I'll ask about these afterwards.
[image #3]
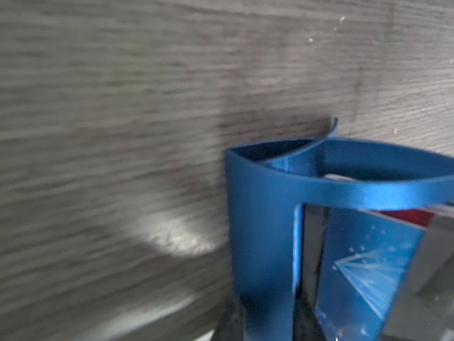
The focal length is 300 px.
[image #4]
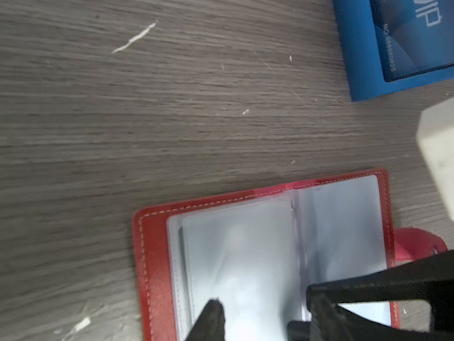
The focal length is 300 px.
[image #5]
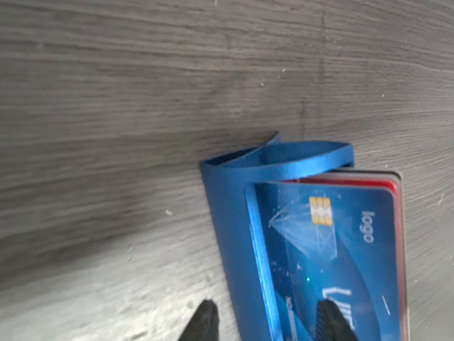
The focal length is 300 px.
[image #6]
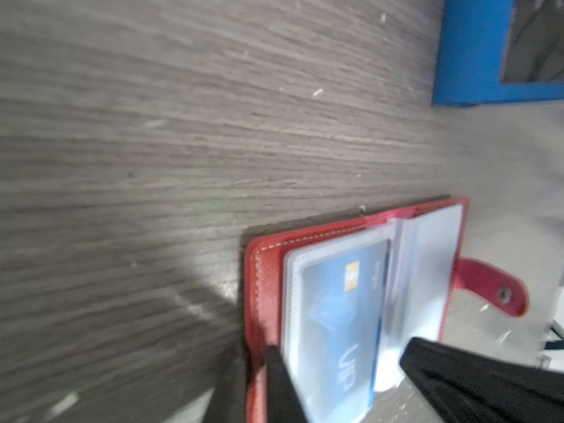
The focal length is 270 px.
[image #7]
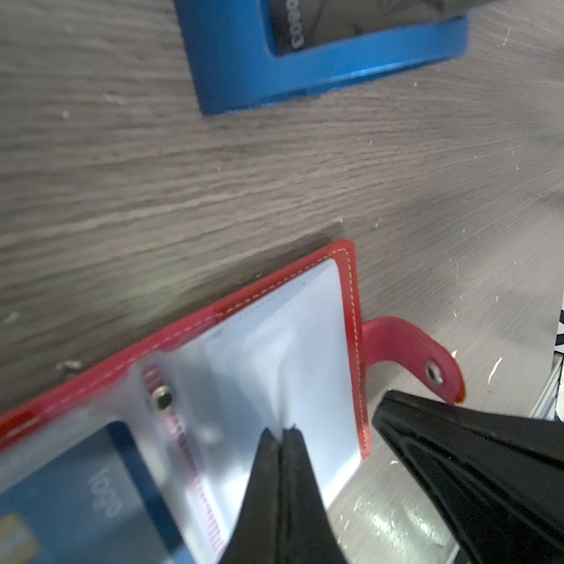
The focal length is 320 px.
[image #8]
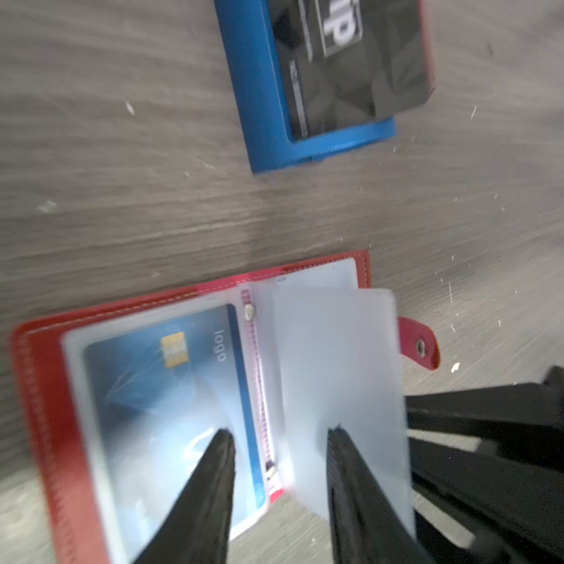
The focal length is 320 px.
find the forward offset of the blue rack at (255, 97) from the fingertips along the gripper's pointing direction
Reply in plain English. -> In the gripper's forward direction, the gap from the tips to the blue rack at (255, 97) measures 8.2 cm.
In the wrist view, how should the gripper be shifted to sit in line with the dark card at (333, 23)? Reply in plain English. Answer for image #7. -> To face the dark card at (333, 23) head-on, the hand should translate 1.3 cm to the right and 10.1 cm up.
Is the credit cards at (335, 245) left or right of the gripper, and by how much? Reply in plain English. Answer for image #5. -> Compared with the fingertips, the credit cards at (335, 245) sit off to the side by 2.9 cm to the right.
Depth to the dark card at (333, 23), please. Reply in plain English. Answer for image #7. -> The dark card at (333, 23) has a depth from the camera of 6.5 cm.
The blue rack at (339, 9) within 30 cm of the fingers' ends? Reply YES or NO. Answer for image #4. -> YES
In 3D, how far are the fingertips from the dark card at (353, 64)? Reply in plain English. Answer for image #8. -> The distance separating the dark card at (353, 64) from the fingertips is 12.8 cm.
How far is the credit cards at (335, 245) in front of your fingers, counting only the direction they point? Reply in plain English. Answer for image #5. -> The remaining forward travel before the fingers are even with the credit cards at (335, 245) is 2.4 cm.
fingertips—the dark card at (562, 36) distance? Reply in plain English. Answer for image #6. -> Straight-line range from the fingertips to the dark card at (562, 36): 17.4 cm.
